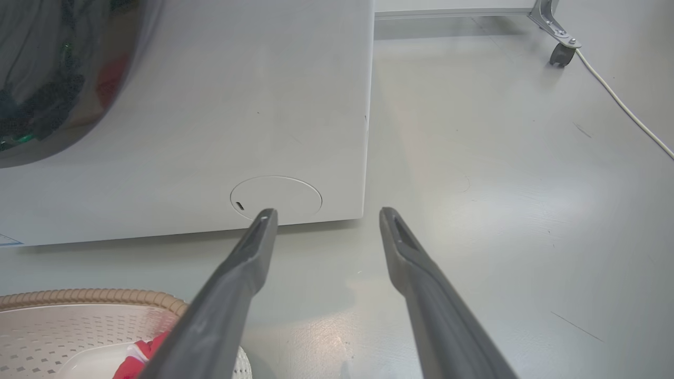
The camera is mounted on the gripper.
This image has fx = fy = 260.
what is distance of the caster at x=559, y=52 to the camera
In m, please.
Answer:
0.55
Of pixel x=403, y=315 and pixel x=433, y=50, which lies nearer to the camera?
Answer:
pixel x=403, y=315
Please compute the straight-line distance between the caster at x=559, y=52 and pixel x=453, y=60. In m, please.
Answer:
0.23
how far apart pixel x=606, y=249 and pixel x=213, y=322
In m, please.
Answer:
0.46
